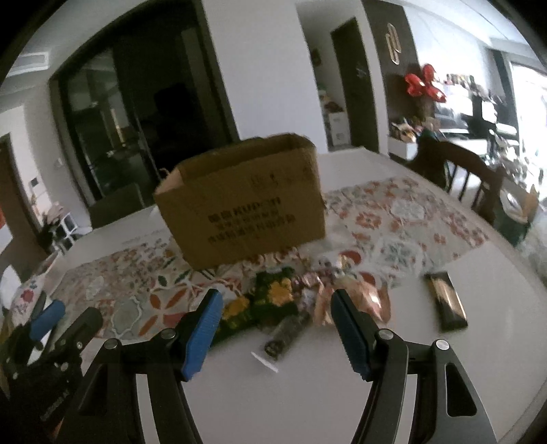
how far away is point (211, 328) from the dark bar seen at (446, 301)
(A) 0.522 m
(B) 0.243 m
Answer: (B)
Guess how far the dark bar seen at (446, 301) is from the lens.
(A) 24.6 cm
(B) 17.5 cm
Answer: (B)
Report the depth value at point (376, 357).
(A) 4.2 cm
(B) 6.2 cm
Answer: (B)
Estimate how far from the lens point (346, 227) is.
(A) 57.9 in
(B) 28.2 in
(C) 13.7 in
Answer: (C)
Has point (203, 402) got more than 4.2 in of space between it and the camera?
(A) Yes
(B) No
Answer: (A)
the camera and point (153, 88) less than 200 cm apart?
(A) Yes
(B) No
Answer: (A)
